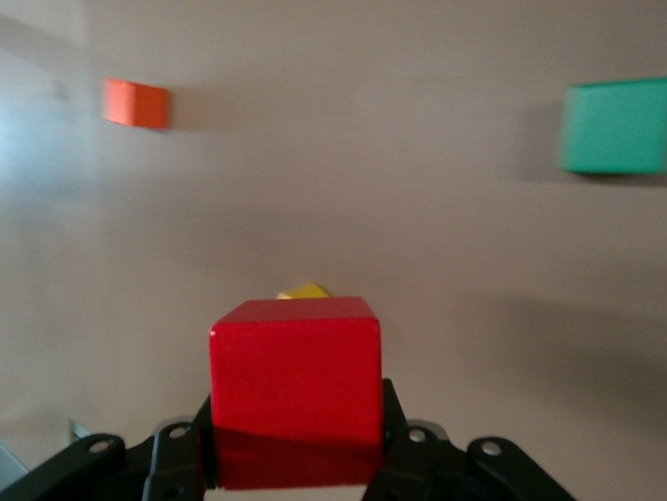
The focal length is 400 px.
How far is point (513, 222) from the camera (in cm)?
29.7
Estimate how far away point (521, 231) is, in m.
0.294
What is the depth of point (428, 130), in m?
0.320
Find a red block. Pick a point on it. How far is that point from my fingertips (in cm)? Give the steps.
Where the fingertips would meet: pixel (309, 399), depth: about 16.4 cm
Red block: pixel (297, 378), depth: about 11.3 cm
Ahead = object depth - fingertip depth = 11.3 - 16.4 = -5.1 cm
Right of the fingertips: about 0.0 cm
Down from the fingertips: about -2.4 cm
Straight-line distance = sqrt(ahead^2 + right^2 + down^2) = sqrt((-5.1)^2 + 0.0^2 + (-2.4)^2) = 5.6 cm
